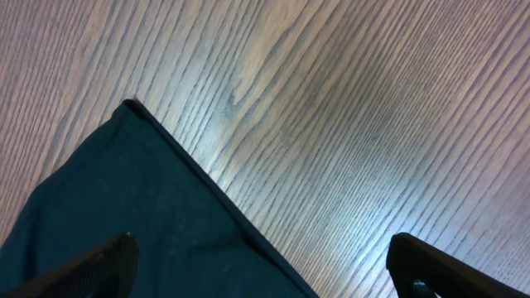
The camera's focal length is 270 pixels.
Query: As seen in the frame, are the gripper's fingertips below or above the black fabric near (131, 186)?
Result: below
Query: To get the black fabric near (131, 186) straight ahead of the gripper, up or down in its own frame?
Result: down
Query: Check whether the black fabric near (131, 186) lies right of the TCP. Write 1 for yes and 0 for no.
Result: 0
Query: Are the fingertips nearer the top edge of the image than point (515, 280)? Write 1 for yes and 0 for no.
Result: 1
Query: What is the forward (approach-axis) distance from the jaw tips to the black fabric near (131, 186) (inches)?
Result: 4.9
